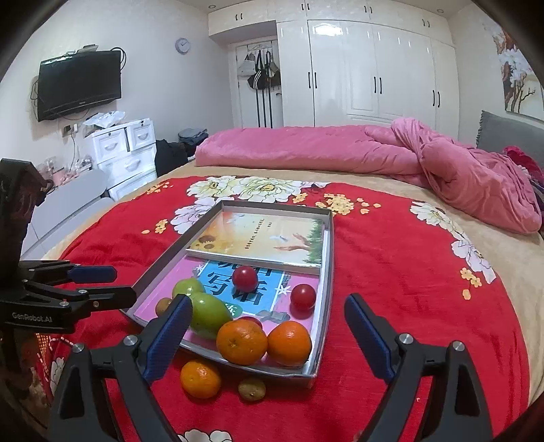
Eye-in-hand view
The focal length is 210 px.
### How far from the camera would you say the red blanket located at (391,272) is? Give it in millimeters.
252 mm

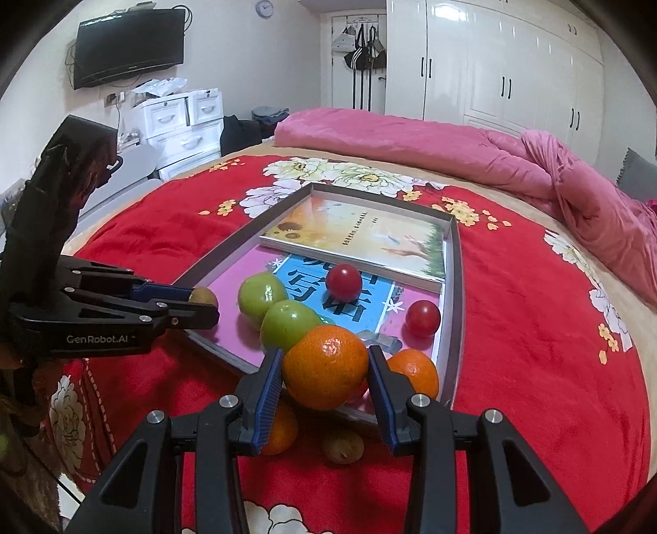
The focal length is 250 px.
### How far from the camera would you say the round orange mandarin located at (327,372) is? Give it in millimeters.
97 mm

